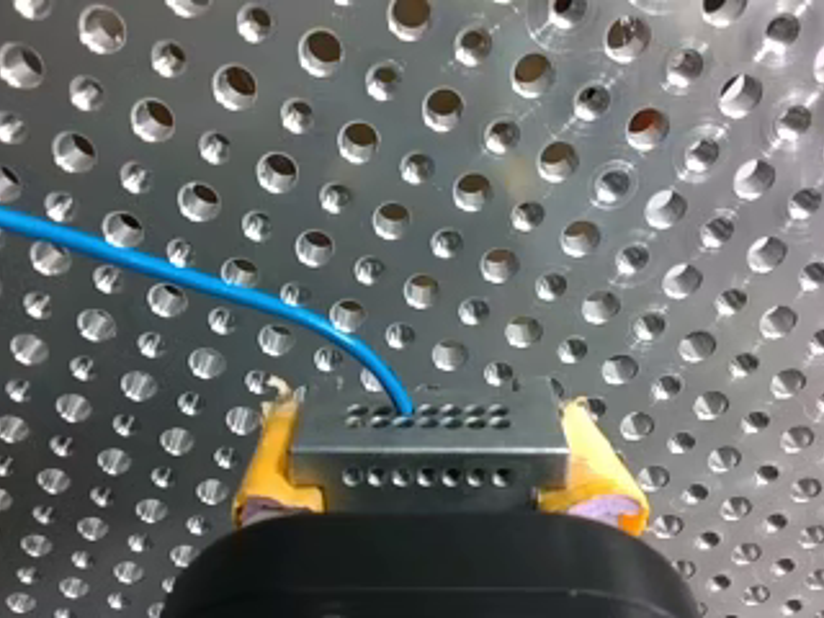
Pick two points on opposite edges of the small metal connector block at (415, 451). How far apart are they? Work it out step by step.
True size: about 3.9 cm
Edges: (291, 458), (564, 444)
Size in the image = sqrt((564 - 291)^2 + (458 - 444)^2) = 273 px
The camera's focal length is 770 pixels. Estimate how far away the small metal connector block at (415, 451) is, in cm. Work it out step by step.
Depth = focal length * true size / size in the image = 770 * 3.9 / 273 = 11.0 cm
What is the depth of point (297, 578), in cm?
7.7
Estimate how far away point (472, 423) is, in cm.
11.7
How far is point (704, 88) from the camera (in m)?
0.166
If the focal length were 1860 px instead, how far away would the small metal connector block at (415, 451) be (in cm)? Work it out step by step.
Depth = focal length * true size / size in the image = 1860 * 3.9 / 273 = 26.6 cm
